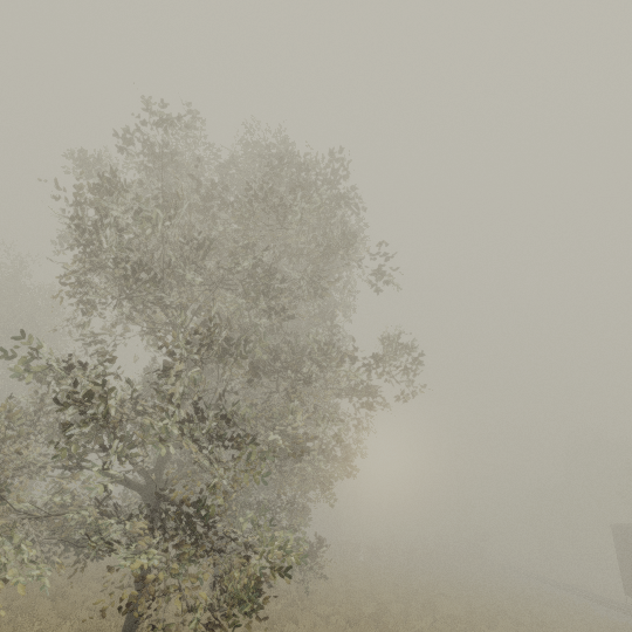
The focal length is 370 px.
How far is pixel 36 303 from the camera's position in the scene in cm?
2333

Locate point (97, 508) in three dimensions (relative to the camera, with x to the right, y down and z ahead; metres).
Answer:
(-5.32, 4.67, 8.72)

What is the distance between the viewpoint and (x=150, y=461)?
14686 millimetres

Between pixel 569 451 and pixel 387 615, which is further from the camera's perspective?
pixel 569 451

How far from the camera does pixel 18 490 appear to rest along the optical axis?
11.0 meters

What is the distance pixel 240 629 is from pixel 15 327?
2176 centimetres

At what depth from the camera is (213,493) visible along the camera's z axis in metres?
6.21

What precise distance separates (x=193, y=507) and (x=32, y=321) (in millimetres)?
19808

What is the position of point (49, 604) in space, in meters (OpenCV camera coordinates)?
(-7.88, 8.51, 10.46)

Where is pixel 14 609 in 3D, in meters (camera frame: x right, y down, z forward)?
(-8.68, 8.42, 10.13)

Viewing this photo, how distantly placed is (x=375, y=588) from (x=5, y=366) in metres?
27.4

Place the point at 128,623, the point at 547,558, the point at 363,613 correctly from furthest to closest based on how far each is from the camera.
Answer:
the point at 547,558
the point at 363,613
the point at 128,623

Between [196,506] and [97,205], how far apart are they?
22.4ft

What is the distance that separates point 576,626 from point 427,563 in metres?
20.6

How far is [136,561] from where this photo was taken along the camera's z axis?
255 inches

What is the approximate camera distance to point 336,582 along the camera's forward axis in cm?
2055

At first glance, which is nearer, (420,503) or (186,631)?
(186,631)

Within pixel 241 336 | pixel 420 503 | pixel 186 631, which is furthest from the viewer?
pixel 420 503

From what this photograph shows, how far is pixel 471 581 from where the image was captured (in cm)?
3097

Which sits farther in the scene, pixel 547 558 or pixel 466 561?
pixel 547 558
